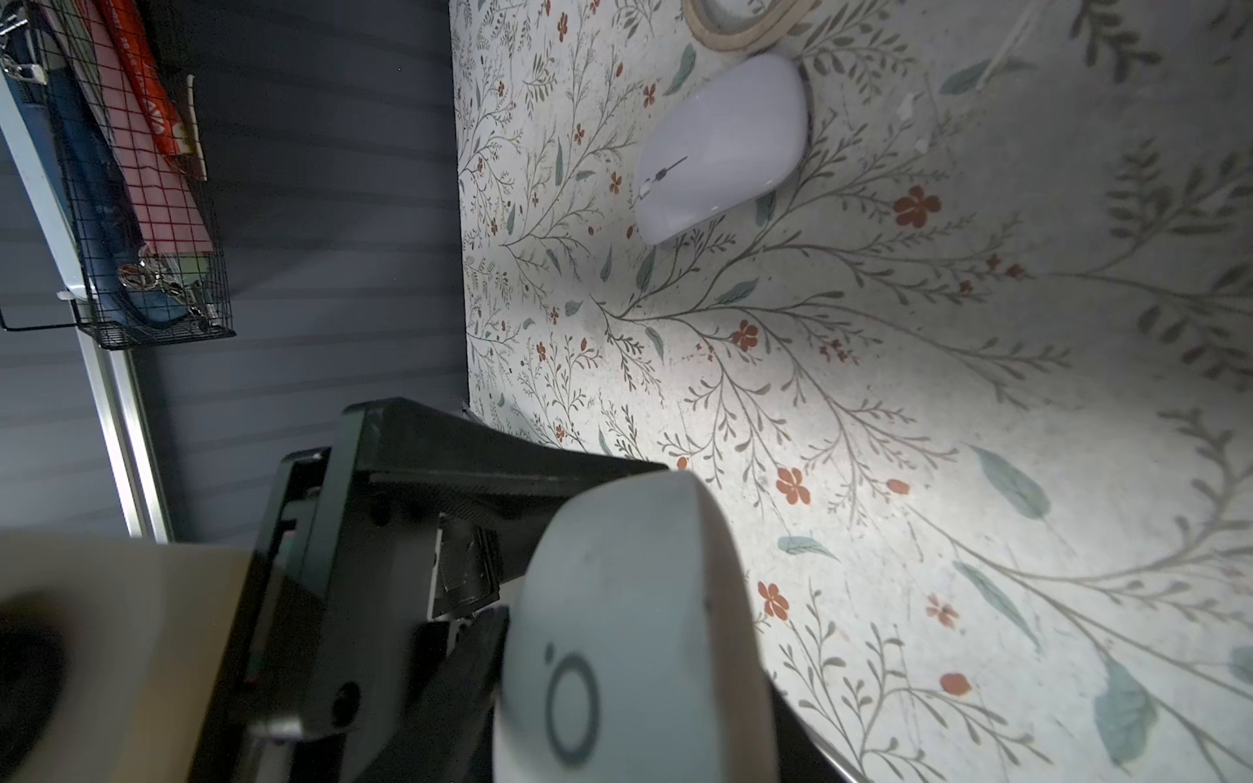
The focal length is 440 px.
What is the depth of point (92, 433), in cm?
46.2
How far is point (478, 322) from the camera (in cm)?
57.5
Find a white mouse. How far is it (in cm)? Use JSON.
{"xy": [724, 148], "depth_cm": 20.1}
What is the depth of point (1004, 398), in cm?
14.6
